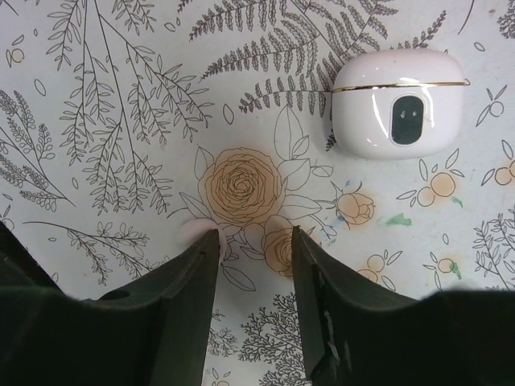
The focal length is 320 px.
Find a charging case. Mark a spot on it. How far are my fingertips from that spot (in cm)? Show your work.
Where the fingertips would meet: at (254, 237), depth ≈ 14.9 cm
Charging case: at (397, 98), depth ≈ 12.3 cm
Forward = object depth - fingertip depth = 12.3 - 14.9 = -2.6 cm
Right of the fingertips ≈ 5.6 cm
Down from the fingertips ≈ -5.8 cm
Straight-line distance = √(forward² + right² + down²) = √((-2.6)² + 5.6² + (-5.8)²) = 8.5 cm
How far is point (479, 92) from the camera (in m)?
0.145
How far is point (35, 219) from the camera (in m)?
0.162
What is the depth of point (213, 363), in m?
0.177
